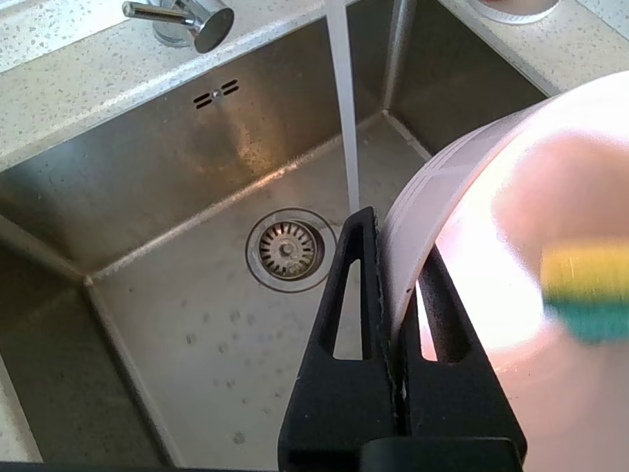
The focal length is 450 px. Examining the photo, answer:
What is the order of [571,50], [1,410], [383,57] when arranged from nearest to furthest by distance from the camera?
1. [1,410]
2. [571,50]
3. [383,57]

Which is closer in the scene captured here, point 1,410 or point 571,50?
point 1,410

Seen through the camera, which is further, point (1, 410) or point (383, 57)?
point (383, 57)

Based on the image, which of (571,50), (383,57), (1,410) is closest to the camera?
(1,410)

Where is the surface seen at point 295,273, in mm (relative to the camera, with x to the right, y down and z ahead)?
(-24, 46, 568)

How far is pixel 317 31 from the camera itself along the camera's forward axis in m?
0.471

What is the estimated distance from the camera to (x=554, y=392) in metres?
0.173

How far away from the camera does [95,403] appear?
0.421m

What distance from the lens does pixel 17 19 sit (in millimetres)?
430

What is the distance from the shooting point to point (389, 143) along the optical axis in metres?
0.616

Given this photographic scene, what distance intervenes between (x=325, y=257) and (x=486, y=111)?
252mm

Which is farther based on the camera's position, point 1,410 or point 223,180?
point 223,180

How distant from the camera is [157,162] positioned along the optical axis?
1.592 ft

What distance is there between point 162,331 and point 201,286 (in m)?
0.068

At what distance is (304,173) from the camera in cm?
61.4

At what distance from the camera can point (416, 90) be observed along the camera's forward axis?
0.553 metres

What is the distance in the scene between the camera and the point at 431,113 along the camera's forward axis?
0.553m

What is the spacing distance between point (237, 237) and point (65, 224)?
0.196 m

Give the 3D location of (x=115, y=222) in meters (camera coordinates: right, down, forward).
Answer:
(-0.219, -0.015, 0.511)

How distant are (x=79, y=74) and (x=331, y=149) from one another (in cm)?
31.0

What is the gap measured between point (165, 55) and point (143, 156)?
0.100 m

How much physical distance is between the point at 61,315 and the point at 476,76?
0.491 m

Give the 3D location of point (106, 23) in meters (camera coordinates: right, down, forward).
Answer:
(-0.209, -0.214, 0.467)
